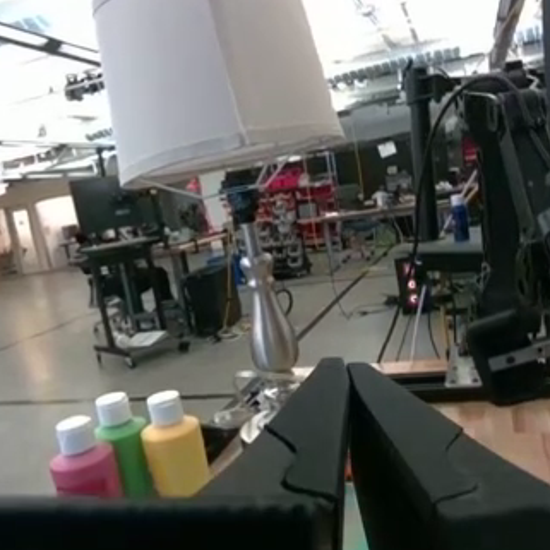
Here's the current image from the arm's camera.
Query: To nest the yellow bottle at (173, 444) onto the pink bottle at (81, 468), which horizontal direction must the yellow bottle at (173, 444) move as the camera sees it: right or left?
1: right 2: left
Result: 2: left
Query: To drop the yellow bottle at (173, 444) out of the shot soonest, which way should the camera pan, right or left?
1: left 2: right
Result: 2: right
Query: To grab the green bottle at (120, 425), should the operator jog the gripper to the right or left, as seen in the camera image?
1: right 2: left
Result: 2: left
